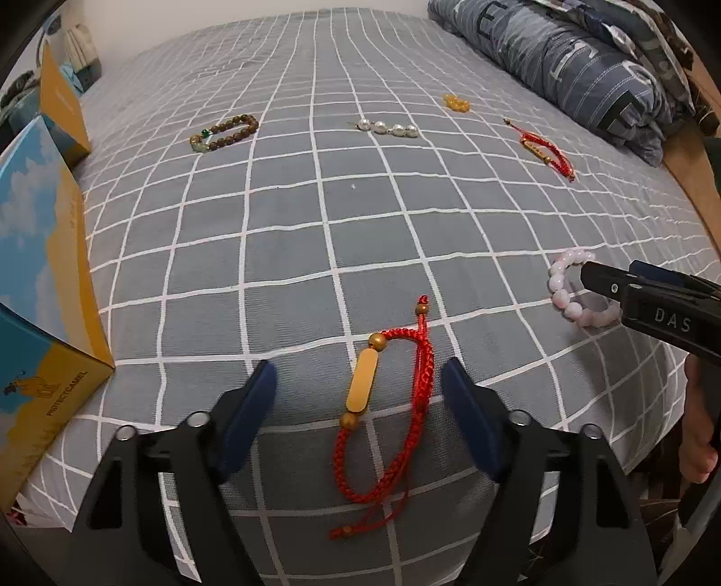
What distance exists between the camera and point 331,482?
9.0 centimetres

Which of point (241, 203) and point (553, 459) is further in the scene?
point (241, 203)

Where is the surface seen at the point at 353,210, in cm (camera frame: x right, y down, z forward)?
(-0.3, -5.2, 16.3)

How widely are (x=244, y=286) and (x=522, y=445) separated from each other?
0.445 feet

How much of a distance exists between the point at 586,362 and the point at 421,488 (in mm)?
121

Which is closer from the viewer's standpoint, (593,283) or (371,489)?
(371,489)

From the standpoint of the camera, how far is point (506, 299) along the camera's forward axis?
0.14 meters

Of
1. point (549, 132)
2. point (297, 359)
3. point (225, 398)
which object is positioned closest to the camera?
point (225, 398)

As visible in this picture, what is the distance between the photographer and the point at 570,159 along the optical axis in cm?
23.9

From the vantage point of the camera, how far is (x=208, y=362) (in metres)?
0.11

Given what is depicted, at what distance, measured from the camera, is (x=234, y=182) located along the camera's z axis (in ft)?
0.56

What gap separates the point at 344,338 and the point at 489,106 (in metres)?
0.39

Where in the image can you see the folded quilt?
[563,59]

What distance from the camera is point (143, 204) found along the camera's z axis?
6.25 inches

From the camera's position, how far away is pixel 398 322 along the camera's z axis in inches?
5.10

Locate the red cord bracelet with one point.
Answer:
[388, 406]

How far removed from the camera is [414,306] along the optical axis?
0.442 ft

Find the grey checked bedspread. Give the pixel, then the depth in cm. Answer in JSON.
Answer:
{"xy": [352, 235], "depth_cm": 15.4}

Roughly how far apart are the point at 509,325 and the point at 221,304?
0.15 metres

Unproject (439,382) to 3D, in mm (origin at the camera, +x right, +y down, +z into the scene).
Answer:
(35, 38, 113)
